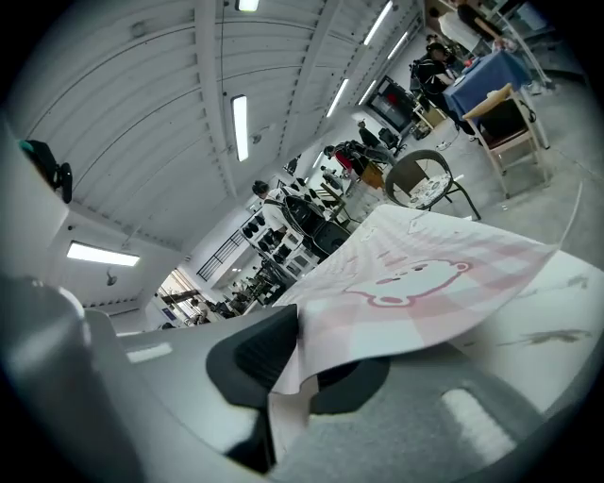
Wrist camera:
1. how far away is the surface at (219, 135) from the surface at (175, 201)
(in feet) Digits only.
4.4
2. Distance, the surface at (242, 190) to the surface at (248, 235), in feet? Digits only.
4.5
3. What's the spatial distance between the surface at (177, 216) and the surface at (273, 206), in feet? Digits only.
7.3
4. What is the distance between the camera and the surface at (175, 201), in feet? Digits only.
6.2
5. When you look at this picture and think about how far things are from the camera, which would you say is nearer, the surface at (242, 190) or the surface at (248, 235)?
surface at (248, 235)
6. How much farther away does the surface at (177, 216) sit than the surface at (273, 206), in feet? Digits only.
2.5
